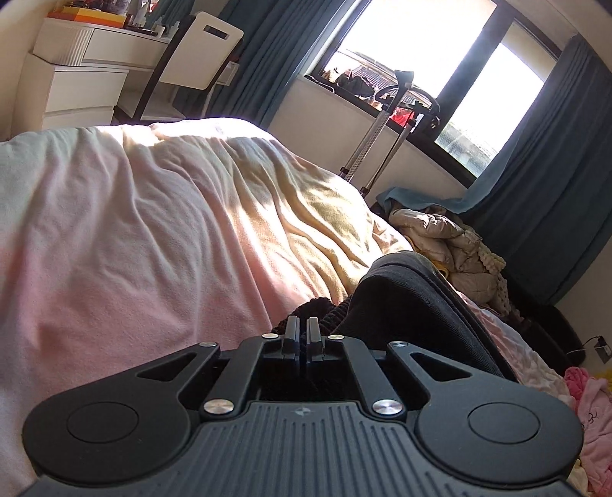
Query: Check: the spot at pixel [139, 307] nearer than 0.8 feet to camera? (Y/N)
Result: Y
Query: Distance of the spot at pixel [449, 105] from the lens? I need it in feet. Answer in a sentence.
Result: In this image, the depth of the spot at pixel [449, 105] is roughly 4.7 feet.
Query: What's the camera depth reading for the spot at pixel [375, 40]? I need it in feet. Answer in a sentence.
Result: Measured from the camera, the spot at pixel [375, 40] is 4.7 feet away.
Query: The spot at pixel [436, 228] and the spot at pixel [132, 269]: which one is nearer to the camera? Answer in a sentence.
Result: Weighing the spot at pixel [436, 228] against the spot at pixel [132, 269] for camera distance, the nearer is the spot at pixel [132, 269].
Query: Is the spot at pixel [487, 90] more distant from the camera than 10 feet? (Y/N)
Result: N
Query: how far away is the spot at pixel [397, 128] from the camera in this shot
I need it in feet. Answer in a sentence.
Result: The camera sees the spot at pixel [397, 128] at a depth of 5.0 feet.
